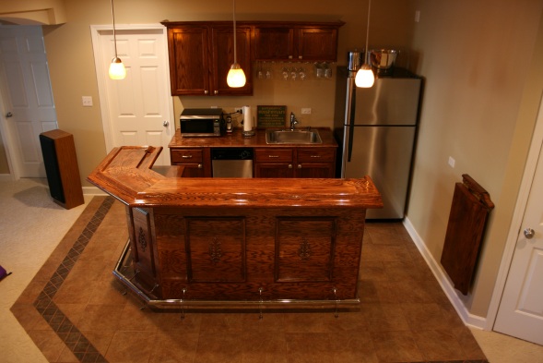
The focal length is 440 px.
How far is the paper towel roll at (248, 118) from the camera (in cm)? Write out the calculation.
Opposite edges: (247, 106), (248, 131)
Real span ≈ 29.9 cm
Span in pixels = √((248 - 247)² + (131 - 106)²) = 25 px
Depth = focal length · real span / span in pixels = 440 · 29.9 / 25 = 526.2 cm
